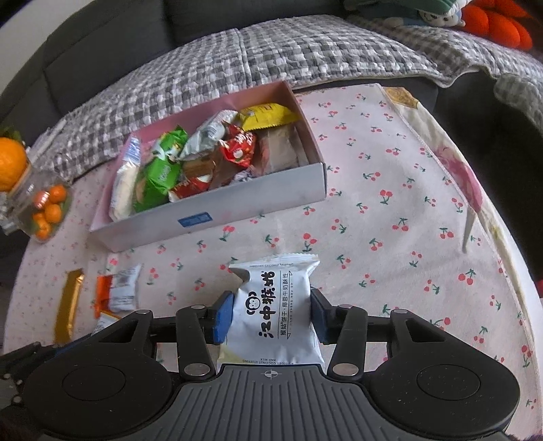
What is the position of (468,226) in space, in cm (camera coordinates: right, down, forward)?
(17.7, -0.7, 17.8)

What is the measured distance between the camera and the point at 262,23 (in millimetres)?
568

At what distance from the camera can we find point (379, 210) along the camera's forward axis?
0.212 m

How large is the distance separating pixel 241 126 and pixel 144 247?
0.577 feet

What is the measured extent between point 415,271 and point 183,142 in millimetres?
284

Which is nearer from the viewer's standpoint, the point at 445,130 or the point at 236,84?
the point at 236,84

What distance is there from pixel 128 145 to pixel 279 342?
35.1cm

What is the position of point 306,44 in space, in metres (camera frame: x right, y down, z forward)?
(0.057, -0.316, 0.333)

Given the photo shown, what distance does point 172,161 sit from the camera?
0.265m

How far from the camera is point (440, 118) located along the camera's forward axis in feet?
1.263

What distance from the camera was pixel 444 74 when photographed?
0.990 ft

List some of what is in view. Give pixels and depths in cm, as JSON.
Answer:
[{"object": "white panda-print biscuit packet", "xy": [273, 312], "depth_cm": 12.6}, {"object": "white cardboard snack box", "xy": [217, 217], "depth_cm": 23.2}]

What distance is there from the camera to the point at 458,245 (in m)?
0.173

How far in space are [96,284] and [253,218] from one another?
0.208 m

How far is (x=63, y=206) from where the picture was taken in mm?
348

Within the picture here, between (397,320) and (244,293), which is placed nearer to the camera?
(397,320)

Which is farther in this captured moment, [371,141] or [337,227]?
[371,141]

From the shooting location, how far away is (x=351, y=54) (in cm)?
31.8
